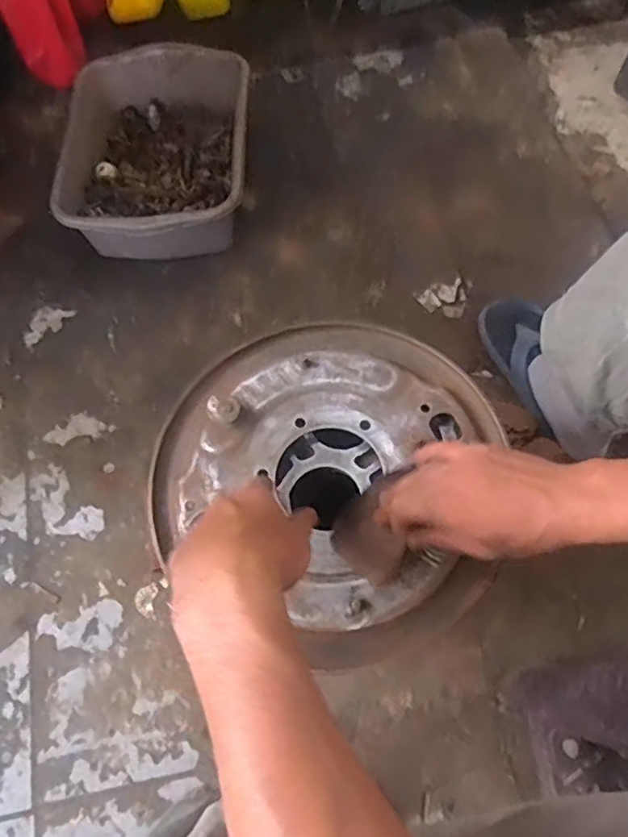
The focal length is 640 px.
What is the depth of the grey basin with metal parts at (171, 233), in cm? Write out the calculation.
Endpoints: (149, 44), (150, 260)
Actual size ~ 32.8 cm
Apparent size = sqrt((150 - 149)**2 + (260 - 44)**2) = 216 px
Distance from the camera = focal length * actual size / apparent size = 640 * 32.8 / 216 = 97.2 cm
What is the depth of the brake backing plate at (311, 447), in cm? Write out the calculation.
Endpoints: (154, 445), (504, 445)
Actual size ~ 30.2 cm
Apparent size = 504 - 154 = 350 px
Distance from the camera = focal length * actual size / apparent size = 640 * 30.2 / 350 = 55.2 cm
